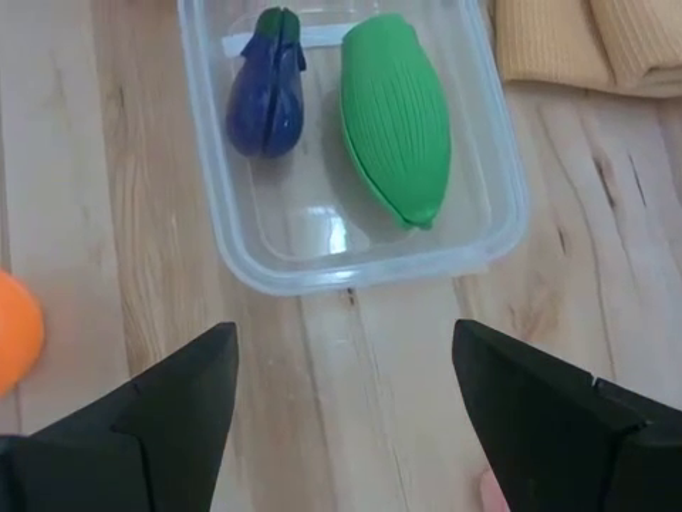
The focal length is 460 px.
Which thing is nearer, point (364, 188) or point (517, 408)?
point (517, 408)

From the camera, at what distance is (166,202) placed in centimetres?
20.7

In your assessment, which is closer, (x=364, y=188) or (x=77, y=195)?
(x=77, y=195)

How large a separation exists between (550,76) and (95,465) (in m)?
0.274

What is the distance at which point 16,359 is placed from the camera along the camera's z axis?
0.510 ft

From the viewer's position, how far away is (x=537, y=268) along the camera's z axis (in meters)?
0.243

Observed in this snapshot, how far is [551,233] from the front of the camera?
0.249 m

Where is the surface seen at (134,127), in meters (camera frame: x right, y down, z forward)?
(-0.098, -0.061, 0.211)

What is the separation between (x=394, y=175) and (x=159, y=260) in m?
0.109

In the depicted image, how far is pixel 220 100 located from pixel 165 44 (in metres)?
0.041

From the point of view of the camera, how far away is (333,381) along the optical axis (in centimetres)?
20.8

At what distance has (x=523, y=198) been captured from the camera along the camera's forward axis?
186 mm

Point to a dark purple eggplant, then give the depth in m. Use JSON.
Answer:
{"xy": [267, 100], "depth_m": 0.189}

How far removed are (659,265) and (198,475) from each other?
0.883 feet

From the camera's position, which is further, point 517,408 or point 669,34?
point 669,34

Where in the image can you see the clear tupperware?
(493, 199)

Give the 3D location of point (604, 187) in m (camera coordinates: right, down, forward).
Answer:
(0.142, -0.037, 0.262)

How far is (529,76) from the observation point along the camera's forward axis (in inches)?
9.98

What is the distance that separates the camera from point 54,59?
8.21 inches
